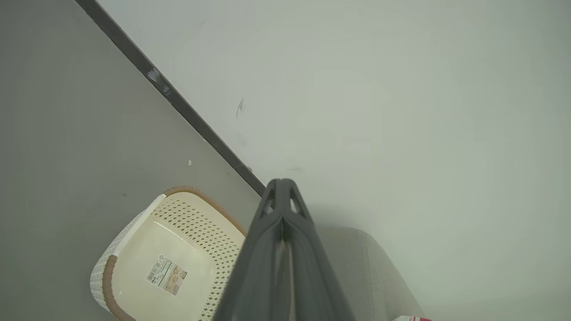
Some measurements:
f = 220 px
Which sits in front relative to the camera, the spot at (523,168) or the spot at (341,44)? The spot at (341,44)
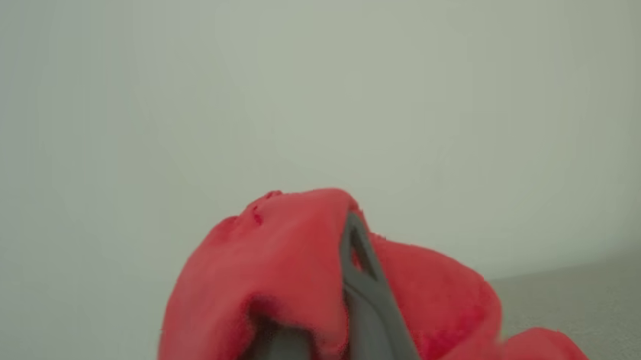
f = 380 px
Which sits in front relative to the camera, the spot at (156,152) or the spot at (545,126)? The spot at (156,152)
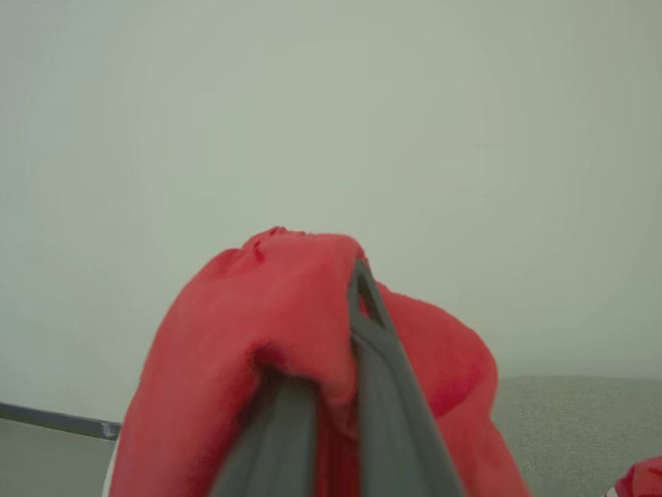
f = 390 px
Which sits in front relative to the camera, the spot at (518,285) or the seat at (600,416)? The seat at (600,416)
